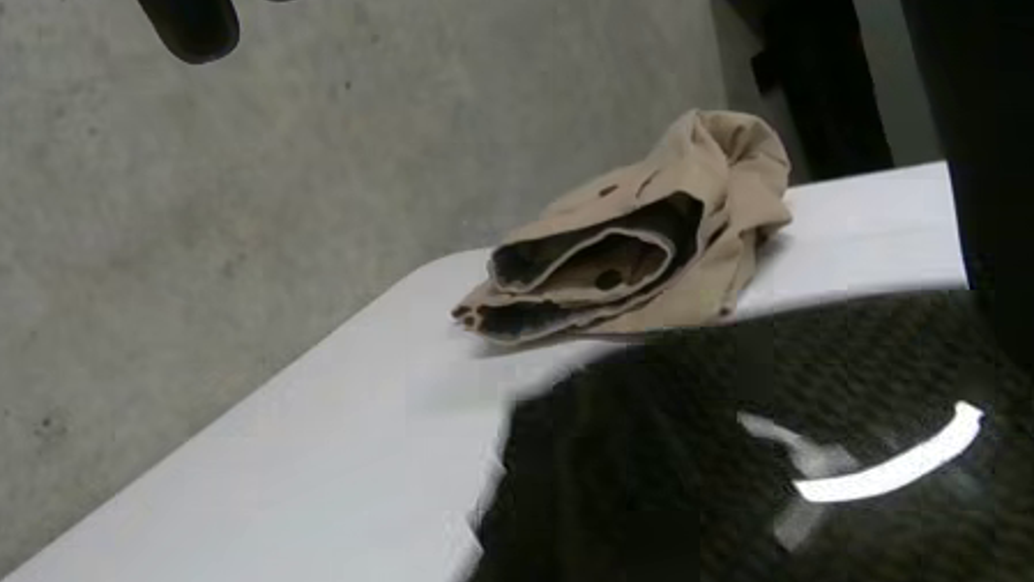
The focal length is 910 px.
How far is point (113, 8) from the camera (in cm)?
76.1
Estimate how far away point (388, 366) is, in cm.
74.0
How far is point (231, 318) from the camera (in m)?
0.816
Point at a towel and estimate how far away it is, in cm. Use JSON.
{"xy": [648, 247], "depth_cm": 60.9}
